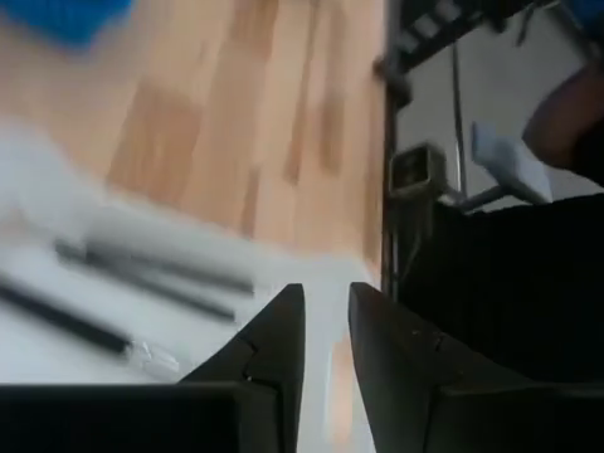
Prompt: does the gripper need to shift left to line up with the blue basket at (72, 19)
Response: yes

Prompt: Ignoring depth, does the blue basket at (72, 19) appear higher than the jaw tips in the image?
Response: yes

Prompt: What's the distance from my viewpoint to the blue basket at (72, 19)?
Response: approximately 8 inches

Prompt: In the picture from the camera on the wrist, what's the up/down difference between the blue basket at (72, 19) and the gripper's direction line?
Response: 3 inches up

